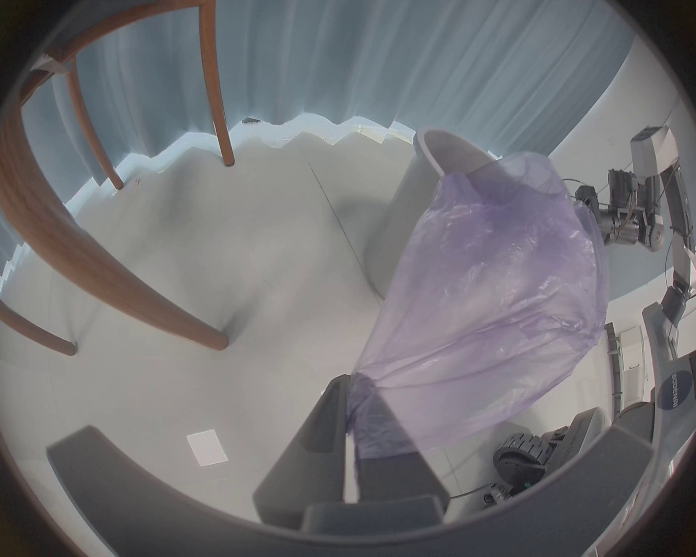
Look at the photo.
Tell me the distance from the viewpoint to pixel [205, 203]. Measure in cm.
approximately 33.6 centimeters

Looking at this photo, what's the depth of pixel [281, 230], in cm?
approximately 35.4 centimeters

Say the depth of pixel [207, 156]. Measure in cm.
approximately 39.2 centimeters

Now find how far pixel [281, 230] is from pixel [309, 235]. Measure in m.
approximately 0.056 meters

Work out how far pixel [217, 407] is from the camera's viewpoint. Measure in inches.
approximately 8.3 inches

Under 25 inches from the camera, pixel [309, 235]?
yes

